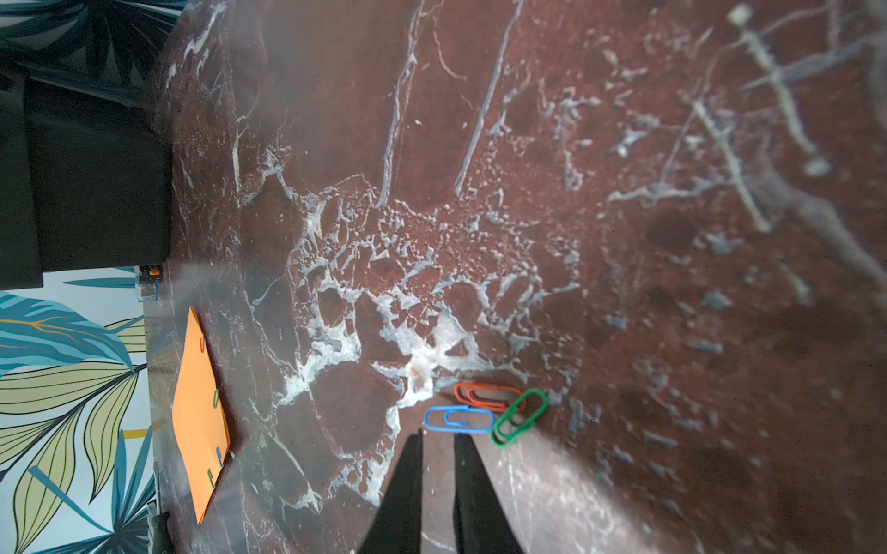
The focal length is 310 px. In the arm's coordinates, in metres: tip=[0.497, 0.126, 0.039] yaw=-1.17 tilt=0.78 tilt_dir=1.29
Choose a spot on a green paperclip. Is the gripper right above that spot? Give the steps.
Green paperclip: at (500, 439)
Where the gripper would land: (477, 420)
Gap right in the picture: about 0.009 m
Gap up in the picture: about -0.004 m
Picture right, in the arm's axes = (cos(yaw), sin(yaw)) = (cos(-1.17), sin(-1.17)) = (0.390, -0.921)
Picture up, in the arm's axes = (-sin(yaw), cos(yaw)) = (0.921, 0.390)
Move = gap right * picture right + gap up * picture up = 0.009 * (0.390, -0.921) + (-0.004) * (0.921, 0.390) = (0.000, -0.010) m
Goal = tip + move = (0.497, 0.126) + (0.000, -0.010) = (0.497, 0.116) m
Length of the move = sqrt(0.000^2 + (-0.010)^2) = 0.010 m
Lined up (within 0.02 m)? 0.010 < 0.02, so yes
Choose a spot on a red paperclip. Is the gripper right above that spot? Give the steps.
Red paperclip: at (494, 405)
Where the gripper would land: (477, 420)
Gap right in the picture: about 0.007 m
Gap up in the picture: about 0.007 m
Picture right, in the arm's axes = (cos(yaw), sin(yaw)) = (cos(-1.17), sin(-1.17)) = (0.390, -0.921)
Picture up, in the arm's axes = (-sin(yaw), cos(yaw)) = (0.921, 0.390)
Move = gap right * picture right + gap up * picture up = 0.007 * (0.390, -0.921) + 0.007 * (0.921, 0.390) = (0.009, -0.004) m
Goal = tip + move = (0.497, 0.126) + (0.009, -0.004) = (0.506, 0.122) m
Length of the move = sqrt(0.009^2 + (-0.004)^2) = 0.010 m
Lined up (within 0.02 m)? 0.010 < 0.02, so yes
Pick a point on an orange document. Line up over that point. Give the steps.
Orange document: at (198, 416)
Where the gripper would land: (477, 420)
Gap right in the picture: about -0.362 m
Gap up in the picture: about -0.102 m
Picture right, in the arm's axes = (cos(yaw), sin(yaw)) = (cos(-1.17), sin(-1.17)) = (0.390, -0.921)
Picture up, in the arm's axes = (-sin(yaw), cos(yaw)) = (0.921, 0.390)
Move = gap right * picture right + gap up * picture up = -0.362 * (0.390, -0.921) + (-0.102) * (0.921, 0.390) = (-0.235, 0.294) m
Goal = tip + move = (0.497, 0.126) + (-0.235, 0.294) = (0.262, 0.420) m
Length of the move = sqrt((-0.235)^2 + 0.294^2) = 0.376 m
Lined up before moving (within 0.02 m)? 0.376 >= 0.02, so no
